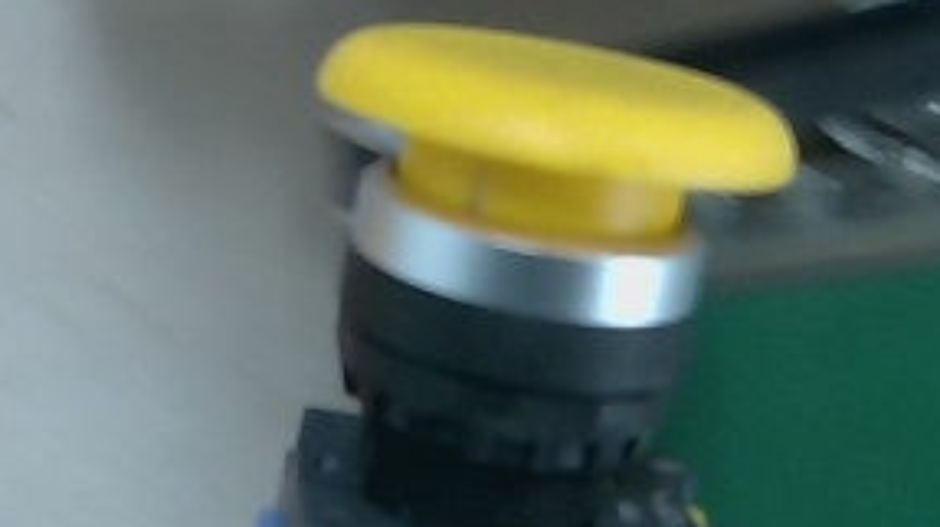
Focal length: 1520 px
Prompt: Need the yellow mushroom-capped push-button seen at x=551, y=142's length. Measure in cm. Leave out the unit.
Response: 4.0

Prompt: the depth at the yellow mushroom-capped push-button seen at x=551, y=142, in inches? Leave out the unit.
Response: 4.9

